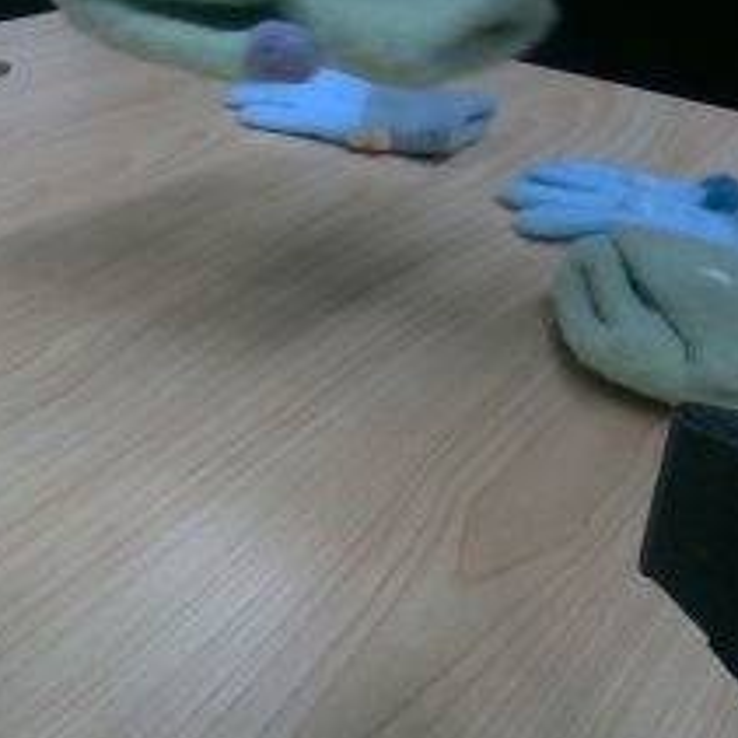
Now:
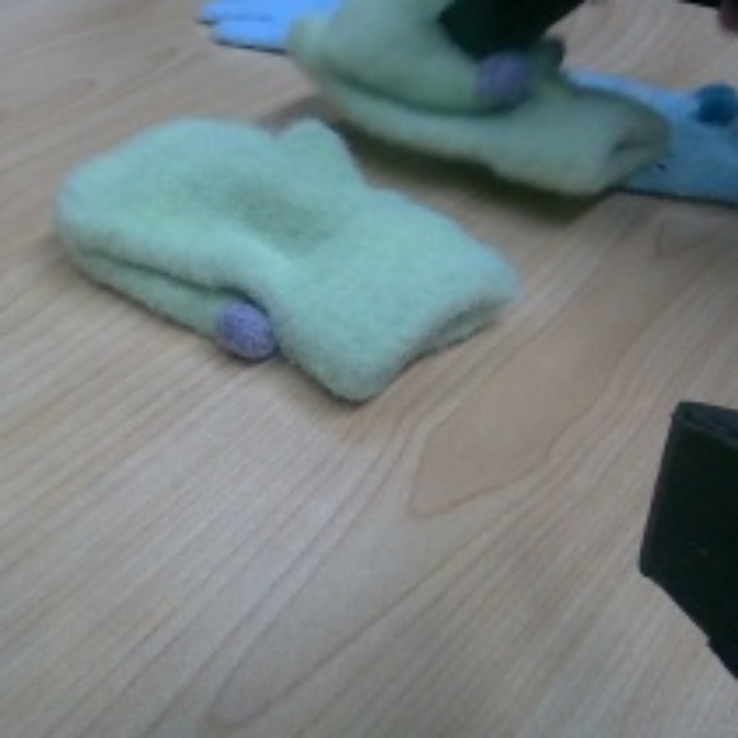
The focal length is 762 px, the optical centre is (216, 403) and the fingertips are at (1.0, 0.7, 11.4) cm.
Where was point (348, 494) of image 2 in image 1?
[397, 558]
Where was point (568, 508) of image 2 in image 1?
[609, 576]
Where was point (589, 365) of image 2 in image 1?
[619, 438]
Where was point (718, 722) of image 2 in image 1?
out of view
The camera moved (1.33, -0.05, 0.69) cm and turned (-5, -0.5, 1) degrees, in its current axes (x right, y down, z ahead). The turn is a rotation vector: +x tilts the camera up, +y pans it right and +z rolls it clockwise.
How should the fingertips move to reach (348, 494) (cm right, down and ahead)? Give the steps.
Same point in image 1: (397, 558)
Lens distortion: small
With the camera's turn undone = (397, 558) rotated by (5, 0.5, -1) degrees = (404, 487)
Disparity in x = 404 - 348 = 56 px
Pixels from centre = 404 - 216 = 188 px
Depth = (focal length * move right - pixels from centre * move ahead) / disparity = (762 * 1.33 - 188 * 0.69) / 56 = (1013.46 - 129.72) / 56 = 883.74 / 56 = 15.8 cm
Right of the camera = (x - centre x) * depth / focal length = (348 - 216) * 15.8 / 762 = 2.7 cm
Down from the camera = (y - centre y) * depth / focal length = (494 - 403) * 15.8 / 762 = 1.9 cm
From the fingertips = (right, down, depth) - fingertips = (2.7, 1.9, 15.8) - (1.0, 0.7, 11.4) = (1.7, 1.2, 4.4) cm
Between the fingers? no
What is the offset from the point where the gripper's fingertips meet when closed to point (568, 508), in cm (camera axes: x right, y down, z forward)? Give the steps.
Same point in image 1: (609, 576)
Lens distortion: small
With the camera's turn undone = (609, 576) rotated by (5, 0.5, -1) degrees = (614, 501)
Disparity in x = 614 - 568 = 46 px
Pixels from centre = 614 - 216 = 398 px
Depth = (focal length * move right - pixels from centre * move ahead) / disparity = (762 * 1.33 - 398 * 0.69) / 46 = (1013.46 - 274.62) / 46 = 738.84 / 46 = 16.1 cm
Right of the camera = (x - centre x) * depth / focal length = (568 - 216) * 16.1 / 762 = 7.4 cm
Down from the camera = (y - centre y) * depth / focal length = (508 - 403) * 16.1 / 762 = 2.2 cm
From the fingertips = (right, down, depth) - fingertips = (7.4, 2.2, 16.1) - (1.0, 0.7, 11.4) = (6.4, 1.5, 4.7) cm
Between the fingers? no
